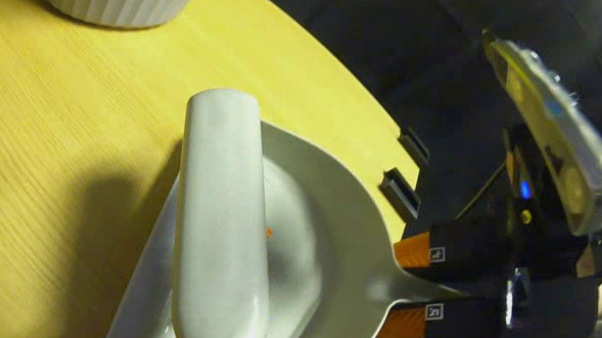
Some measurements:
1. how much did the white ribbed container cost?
Can't tell its price from a photo.
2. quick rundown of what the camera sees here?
A white scoop-shaped object with a thick rounded handle is in front of a yellow wood-grain table, with its narrow end at the gripper's black and orange fingers. Part of a white ribbed container shows at the top left. The background on the right is dark.
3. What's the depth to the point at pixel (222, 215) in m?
about 0.116 m
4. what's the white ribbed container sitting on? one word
Table
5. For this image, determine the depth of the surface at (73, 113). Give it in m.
about 0.212 m
